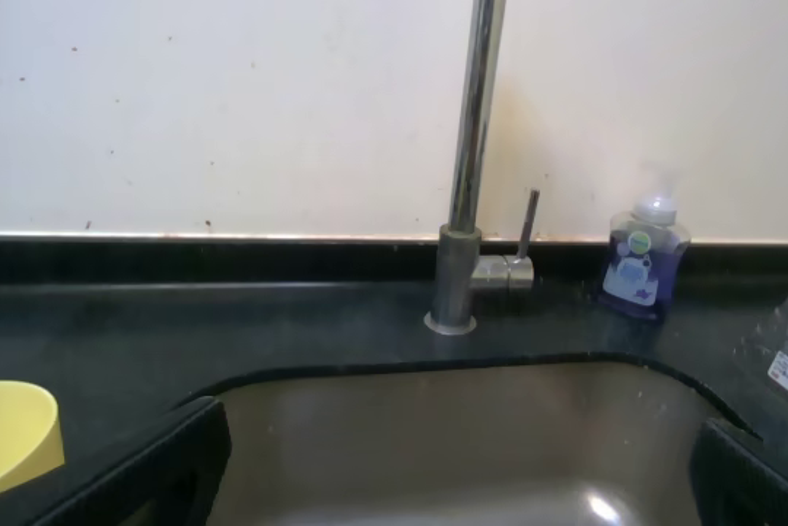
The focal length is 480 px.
What lateral offset do the fingertips have to make up to be aligned with the tap located at (469,174)? Answer in inches. Leave out the unit. Count right as positive.
Answer:
0.1
How far does the arm still need to advance before the fingertips are even with the soap bottle located at (644,263)? Answer in inches. Leave out the unit.
Answer:
14.4
How far forward along the gripper's pointing direction does the tap located at (469,174) sit relative to the gripper's fingertips? Answer in inches. Leave out the unit.
Answer:
11.9
right of the claw: the soap bottle located at (644,263)? Return a boolean.
Answer:
true
